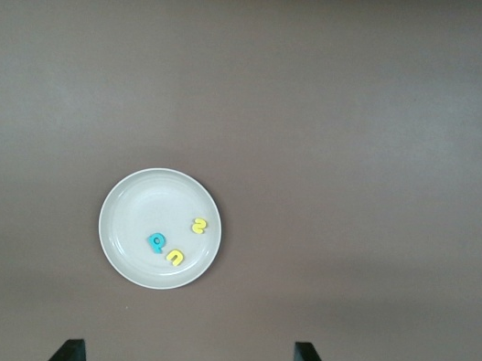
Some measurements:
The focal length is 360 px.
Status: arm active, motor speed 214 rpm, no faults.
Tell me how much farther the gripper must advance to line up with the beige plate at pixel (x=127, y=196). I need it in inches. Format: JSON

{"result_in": 16.6}

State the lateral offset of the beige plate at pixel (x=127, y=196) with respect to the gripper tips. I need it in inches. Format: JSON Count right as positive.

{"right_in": -5.1}

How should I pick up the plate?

Grip its rim and keep it level.

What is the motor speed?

The motor speed is 214 rpm.

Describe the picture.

A pale round plate holding one blue and two yellow letter-shaped pieces sits on a plain brownish-grey surface, with dark gripper tips at the bottom edge.

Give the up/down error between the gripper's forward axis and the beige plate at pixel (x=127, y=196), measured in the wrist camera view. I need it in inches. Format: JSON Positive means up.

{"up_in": 2.0}

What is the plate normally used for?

It is normally used for holding or serving food.

